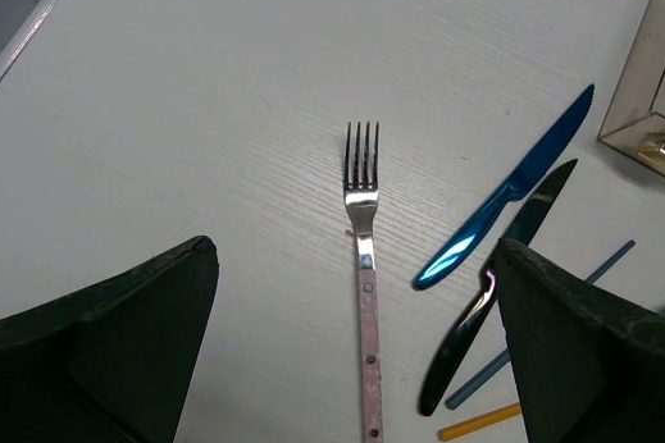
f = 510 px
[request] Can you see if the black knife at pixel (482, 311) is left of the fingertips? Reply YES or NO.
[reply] NO
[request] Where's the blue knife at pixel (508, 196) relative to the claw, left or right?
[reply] right
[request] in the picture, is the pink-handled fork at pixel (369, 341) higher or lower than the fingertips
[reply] lower
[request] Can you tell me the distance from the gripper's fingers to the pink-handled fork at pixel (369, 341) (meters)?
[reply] 0.198 m
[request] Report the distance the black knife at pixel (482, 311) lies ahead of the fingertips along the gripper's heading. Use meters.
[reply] 0.077 m
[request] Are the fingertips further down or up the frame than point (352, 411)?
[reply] up
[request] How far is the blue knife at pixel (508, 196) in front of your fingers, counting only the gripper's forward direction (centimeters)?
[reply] 15.1 cm
